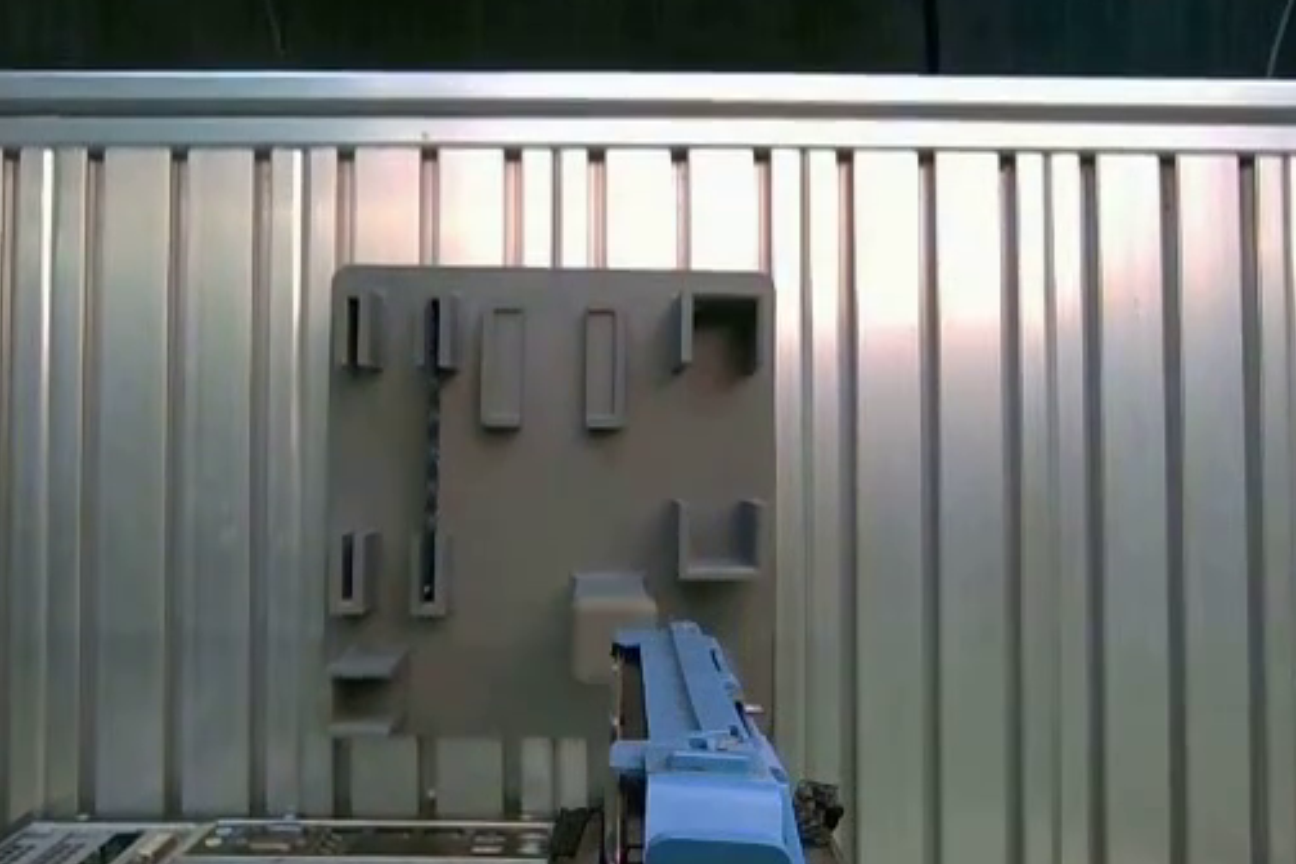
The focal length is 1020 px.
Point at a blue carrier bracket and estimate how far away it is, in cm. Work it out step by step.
Location: (718, 821)
Edges: (642, 839), (793, 821)
Span in the image = √((793 - 642)² + (839 - 821)²) = 152 px
Real span ≈ 1.9 cm
Distance = focal length × real span / span in the image = 1020 × 1.9 / 152 = 12.8 cm
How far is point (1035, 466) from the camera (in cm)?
48.6
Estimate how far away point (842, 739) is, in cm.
48.0
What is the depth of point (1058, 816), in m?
0.482
